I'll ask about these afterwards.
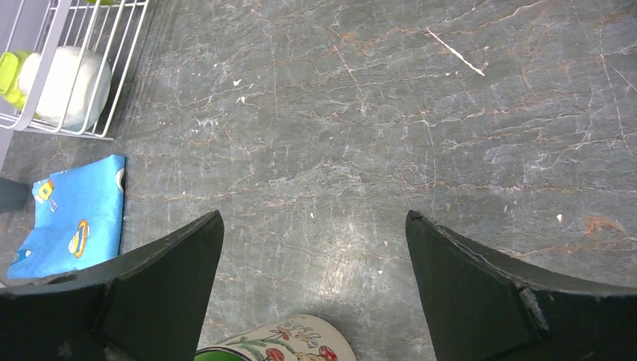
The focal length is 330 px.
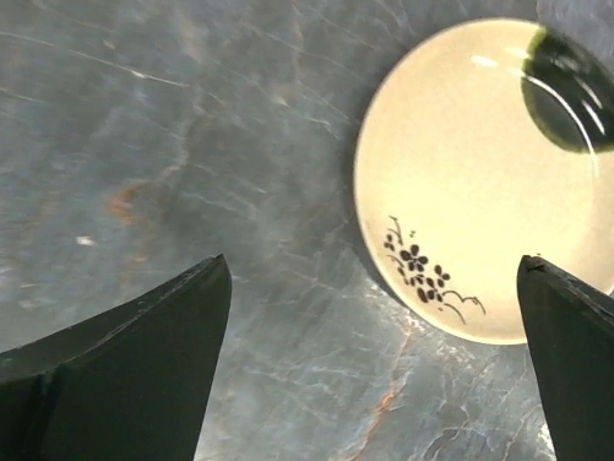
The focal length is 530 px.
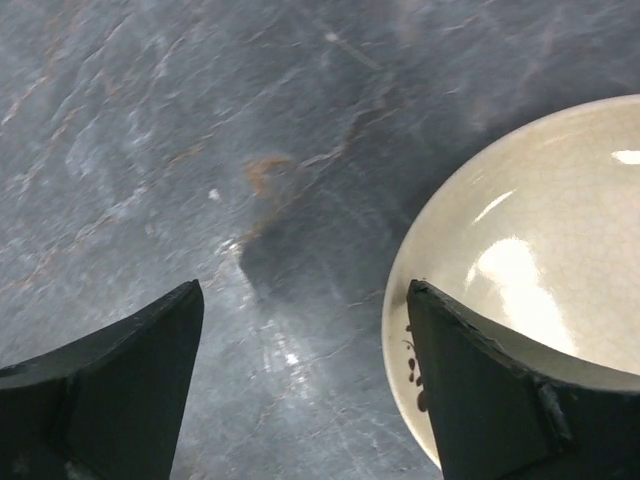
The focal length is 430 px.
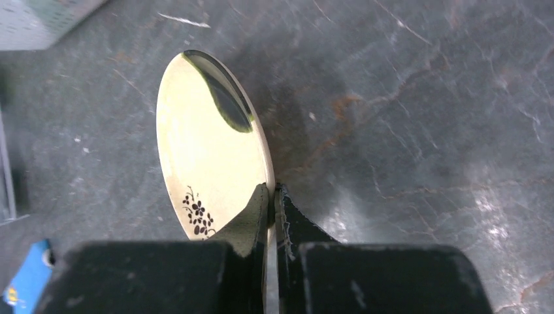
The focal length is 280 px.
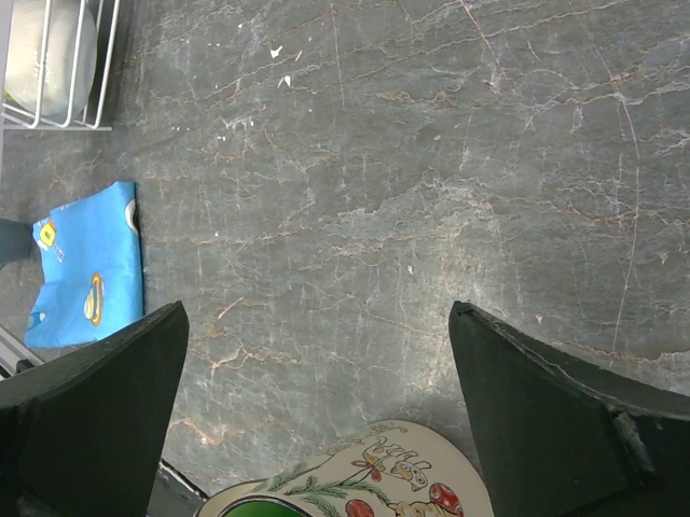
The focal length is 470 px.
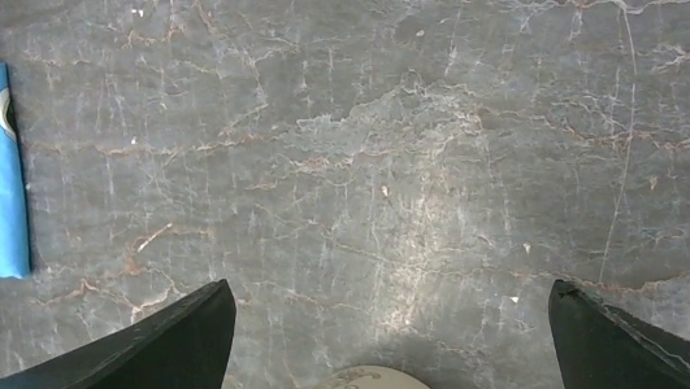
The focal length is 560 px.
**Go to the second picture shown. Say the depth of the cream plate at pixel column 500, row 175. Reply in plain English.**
The camera sees the cream plate at pixel column 500, row 175 at a depth of 24.9 centimeters.

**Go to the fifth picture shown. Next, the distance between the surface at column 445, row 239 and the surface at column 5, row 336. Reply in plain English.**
The vector from the surface at column 445, row 239 to the surface at column 5, row 336 has a length of 64.1 centimeters.

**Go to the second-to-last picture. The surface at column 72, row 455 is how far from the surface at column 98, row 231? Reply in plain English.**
The segment joining the surface at column 98, row 231 and the surface at column 72, row 455 has a length of 41.4 centimeters.

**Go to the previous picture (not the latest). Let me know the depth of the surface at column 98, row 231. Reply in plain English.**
The picture puts the surface at column 98, row 231 at a depth of 44.0 centimeters.

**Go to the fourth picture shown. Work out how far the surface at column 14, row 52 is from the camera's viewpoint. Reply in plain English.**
The picture puts the surface at column 14, row 52 at a depth of 45.3 centimeters.

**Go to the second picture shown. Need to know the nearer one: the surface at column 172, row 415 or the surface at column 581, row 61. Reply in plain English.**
Weighing the surface at column 172, row 415 against the surface at column 581, row 61 for camera distance, the nearer is the surface at column 172, row 415.

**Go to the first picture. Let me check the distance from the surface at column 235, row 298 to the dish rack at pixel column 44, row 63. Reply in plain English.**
Measured point to point, the surface at column 235, row 298 and the dish rack at pixel column 44, row 63 are 32.7 centimeters apart.

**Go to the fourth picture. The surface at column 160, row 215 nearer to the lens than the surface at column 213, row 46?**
no

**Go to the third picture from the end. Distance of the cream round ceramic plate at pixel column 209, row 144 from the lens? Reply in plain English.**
The cream round ceramic plate at pixel column 209, row 144 is at a depth of 20.6 centimeters.

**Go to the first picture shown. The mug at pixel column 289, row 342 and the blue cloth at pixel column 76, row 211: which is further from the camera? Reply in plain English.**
Of the mug at pixel column 289, row 342 and the blue cloth at pixel column 76, row 211, the one with the larger depth is the blue cloth.

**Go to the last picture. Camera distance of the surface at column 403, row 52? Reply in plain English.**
The surface at column 403, row 52 has a depth from the camera of 26.5 centimeters.

